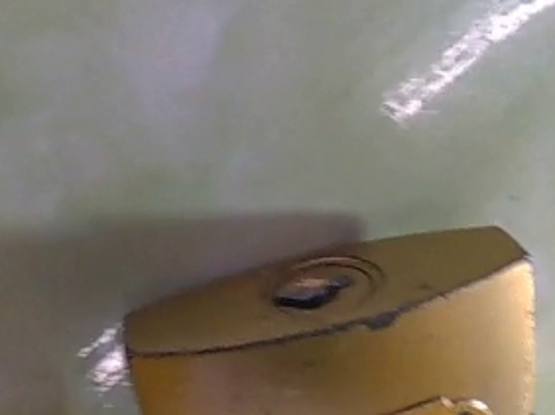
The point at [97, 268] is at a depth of 3.6 in.
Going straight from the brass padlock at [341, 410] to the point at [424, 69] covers 1.6 in.
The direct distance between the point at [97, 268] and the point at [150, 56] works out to 1.0 in.
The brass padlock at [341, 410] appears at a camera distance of 3.3 in.
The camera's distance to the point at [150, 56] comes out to 3.3 in.
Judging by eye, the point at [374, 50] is 3.5 in from the camera.
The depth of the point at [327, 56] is 3.5 in.
